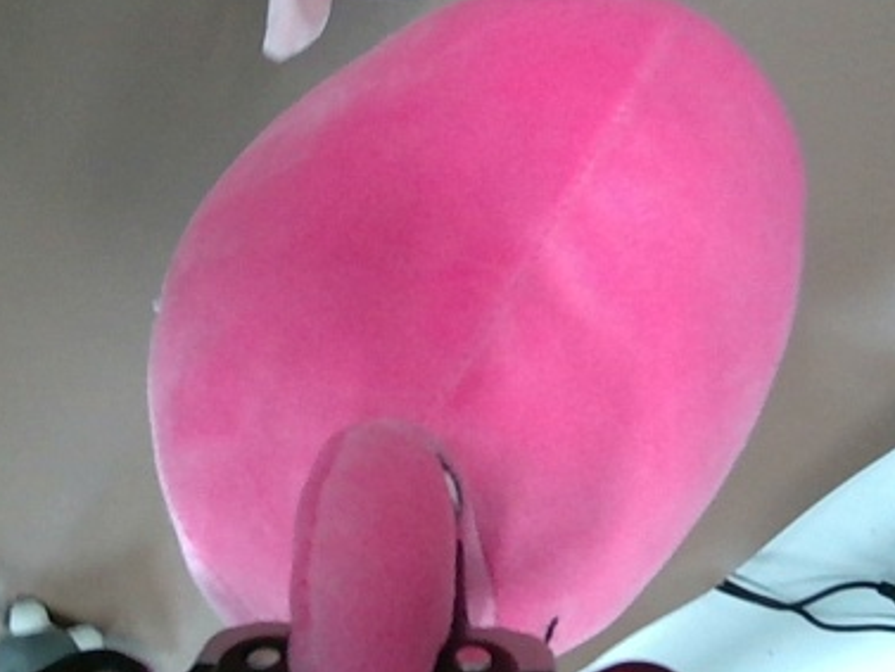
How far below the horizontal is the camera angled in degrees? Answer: Approx. 45°.
